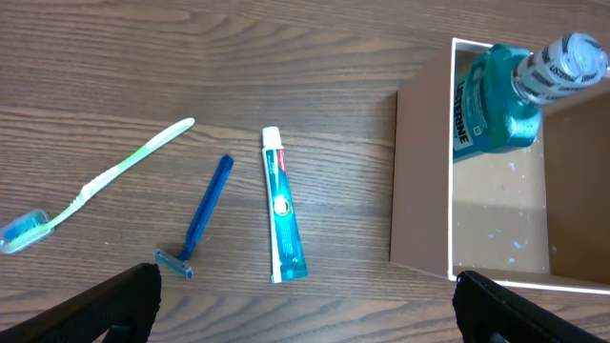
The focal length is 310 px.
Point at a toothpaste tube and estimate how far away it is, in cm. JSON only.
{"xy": [289, 266], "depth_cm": 28.5}
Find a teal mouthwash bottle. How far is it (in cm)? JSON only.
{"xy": [516, 81], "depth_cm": 19.4}
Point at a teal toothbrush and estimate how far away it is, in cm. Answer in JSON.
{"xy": [30, 228], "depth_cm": 25.9}
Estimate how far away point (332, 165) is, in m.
0.317
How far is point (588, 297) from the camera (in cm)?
33.2
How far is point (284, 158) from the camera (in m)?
0.293
